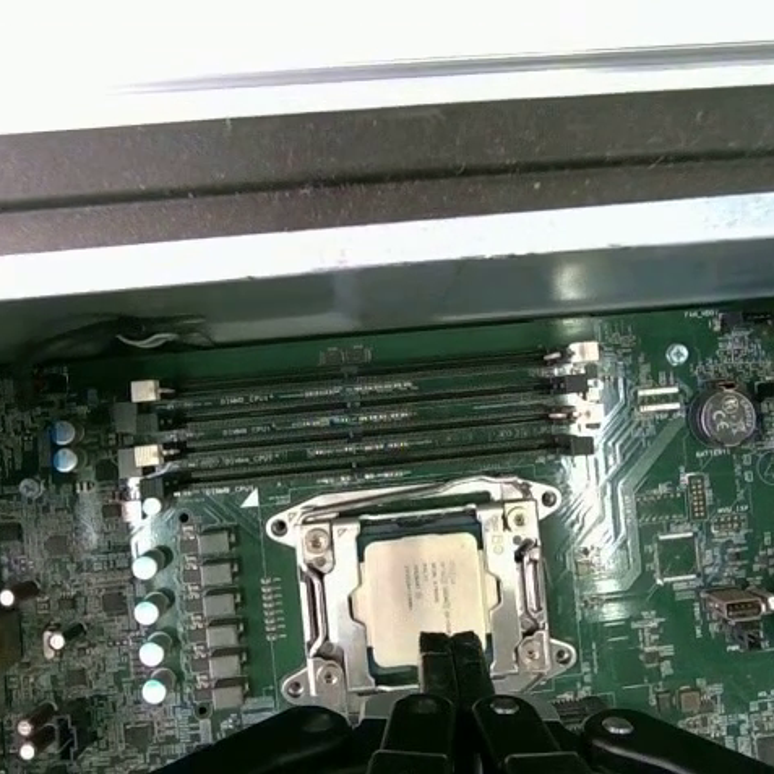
> Can you measure the cpu cover at pixel x=531, y=583 to the coin battery at pixel x=724, y=416?
A) 0.16m
B) 0.09m
C) 0.28m
B) 0.09m
> Depth to the coin battery, please.
A) 0.48m
B) 0.23m
B) 0.23m
> Compute the depth of the cpu cover in camera coordinates.
A) 0.22m
B) 0.70m
C) 1.26m
D) 0.39m
A) 0.22m
> How far back from the lens is the thin metal lever?
A) 0.13m
B) 0.22m
B) 0.22m
